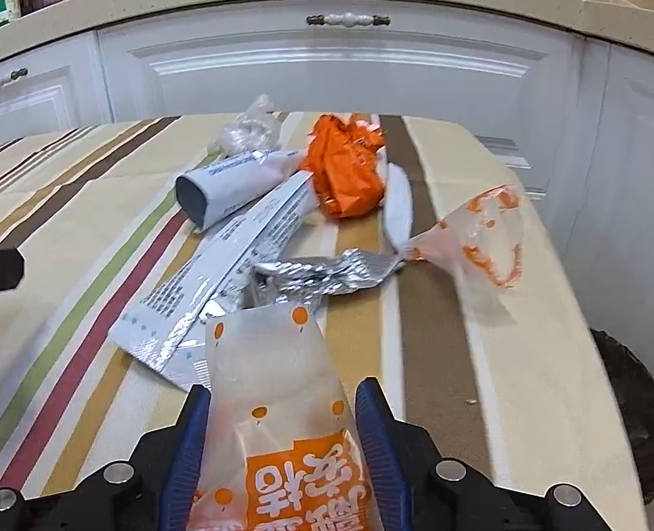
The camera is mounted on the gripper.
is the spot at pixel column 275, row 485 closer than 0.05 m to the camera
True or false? False.
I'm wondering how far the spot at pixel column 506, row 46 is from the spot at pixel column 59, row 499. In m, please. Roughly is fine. Approx. 0.71 m.
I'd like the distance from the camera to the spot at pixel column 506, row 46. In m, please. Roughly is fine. Approx. 0.53 m.
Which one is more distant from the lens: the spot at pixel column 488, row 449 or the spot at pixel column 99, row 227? The spot at pixel column 99, row 227.
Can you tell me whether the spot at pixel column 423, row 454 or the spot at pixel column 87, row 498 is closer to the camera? The spot at pixel column 87, row 498.
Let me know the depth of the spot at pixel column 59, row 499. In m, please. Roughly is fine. Approx. 0.06 m.
